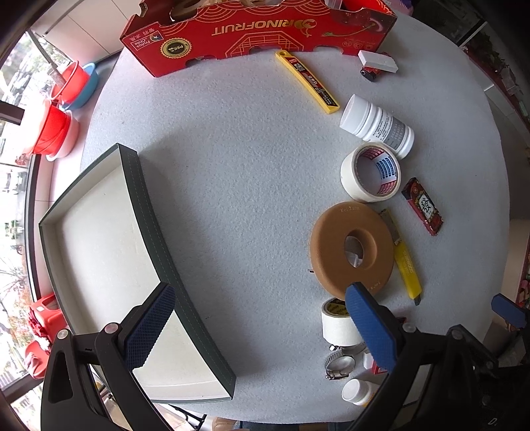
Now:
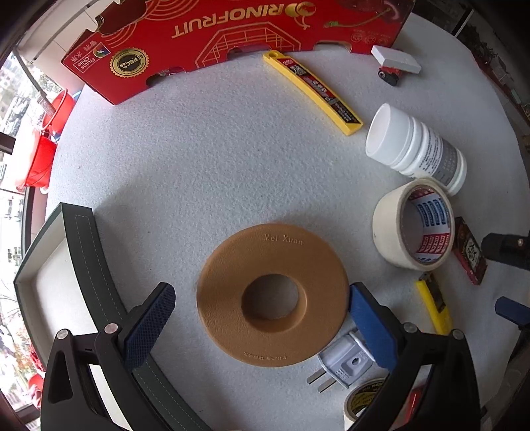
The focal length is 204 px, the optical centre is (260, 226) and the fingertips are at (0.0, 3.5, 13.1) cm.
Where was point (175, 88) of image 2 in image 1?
[208, 70]
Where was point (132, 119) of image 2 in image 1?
[173, 89]
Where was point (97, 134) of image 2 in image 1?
[140, 98]
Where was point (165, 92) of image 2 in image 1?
[201, 72]
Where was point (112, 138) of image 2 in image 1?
[155, 102]
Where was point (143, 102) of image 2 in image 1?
[182, 78]
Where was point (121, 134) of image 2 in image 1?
[163, 99]
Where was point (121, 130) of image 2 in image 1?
[163, 97]
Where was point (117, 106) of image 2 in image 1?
[158, 79]
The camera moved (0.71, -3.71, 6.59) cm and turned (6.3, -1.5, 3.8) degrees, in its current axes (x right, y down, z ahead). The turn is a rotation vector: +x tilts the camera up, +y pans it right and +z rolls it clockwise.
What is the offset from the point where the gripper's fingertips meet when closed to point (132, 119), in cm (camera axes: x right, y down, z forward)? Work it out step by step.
Match in image 1: (173, 89)
Lens distortion: too large to triangulate
Depth by eye ≈ 13.7 cm
Right of the camera ≈ -11.4 cm
Down from the camera ≈ -9.5 cm
From the fingertips = (right, down, depth) − fingertips = (-11.4, -9.5, 13.7) − (0.0, 3.5, 13.1) = (-11.4, -13.0, 0.6) cm
Would closing now pinch that exact spot? no
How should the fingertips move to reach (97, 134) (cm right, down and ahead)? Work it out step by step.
Match in image 1: (140, 98)
Lens distortion: too large to triangulate
Depth by eye ≈ 14.0 cm
Right of the camera ≈ -16.3 cm
Down from the camera ≈ -9.2 cm
From the fingertips = (right, down, depth) − fingertips = (-16.3, -9.2, 14.0) − (0.0, 3.5, 13.1) = (-16.3, -12.7, 0.9) cm
Would closing now pinch that exact spot? no
